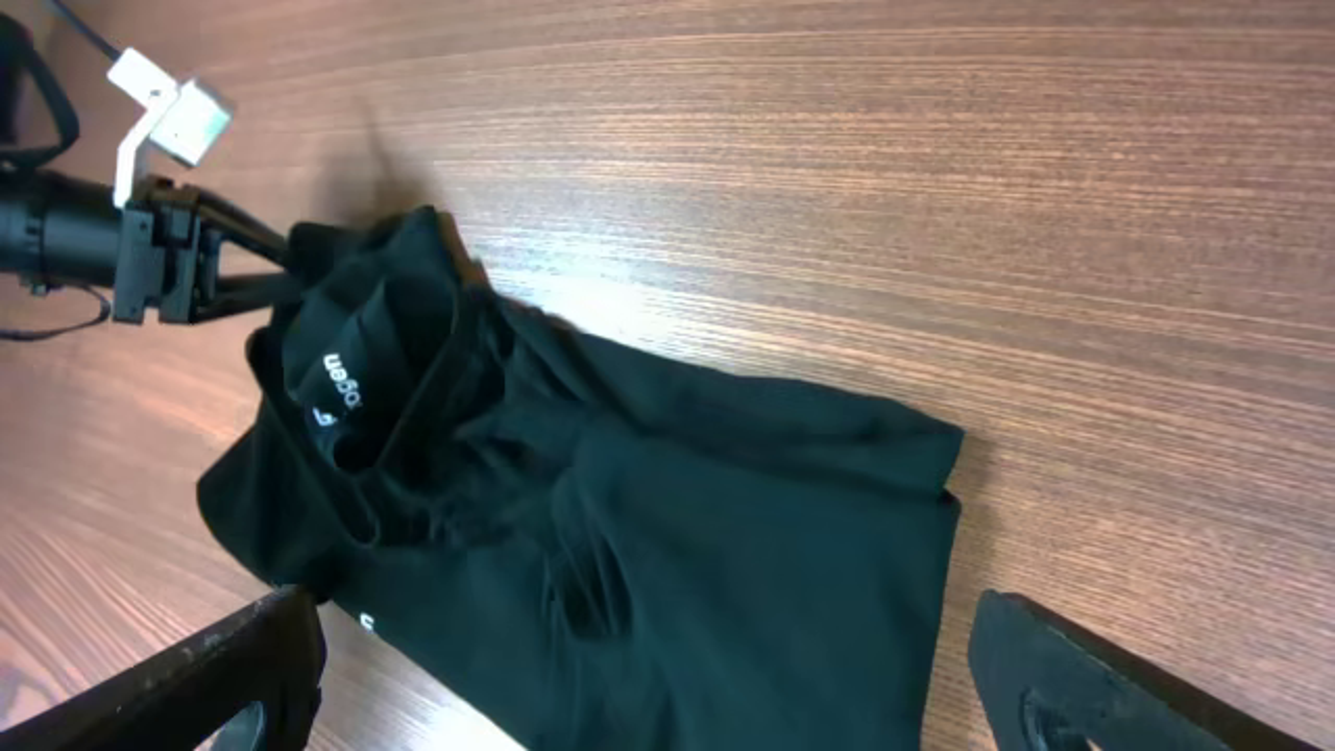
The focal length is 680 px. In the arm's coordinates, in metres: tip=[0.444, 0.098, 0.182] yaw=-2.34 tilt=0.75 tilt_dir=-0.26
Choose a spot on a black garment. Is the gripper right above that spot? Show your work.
Black garment: pixel (637, 533)
Going straight down, the gripper lands at: (851, 558)
Gap right in the image ≈ -0.082 m
Gap up in the image ≈ 0.008 m
Image right, in the arm's axes = (cos(yaw), sin(yaw)) = (cos(-2.34), sin(-2.34)) = (-0.696, -0.718)
Image up, in the arm's axes = (-sin(yaw), cos(yaw)) = (0.718, -0.696)
Move = gap right × image right + gap up × image up = -0.082 × (-0.696, -0.718) + 0.008 × (0.718, -0.696) = (0.063, 0.053) m
Goal = tip + move = (0.444, 0.098) + (0.063, 0.053) = (0.507, 0.151) m
Distance to move = √(0.063² + 0.053²) = 0.082 m
Lined up (within 0.02 m)? 0.082 ≥ 0.02, so no
